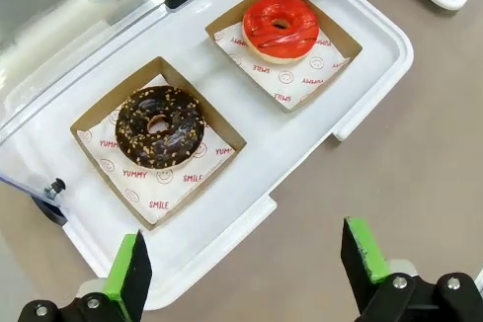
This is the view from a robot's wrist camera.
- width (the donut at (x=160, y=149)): 9.2 centimetres
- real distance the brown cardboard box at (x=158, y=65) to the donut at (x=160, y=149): 10.5 centimetres
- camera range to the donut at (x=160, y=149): 34.5 centimetres
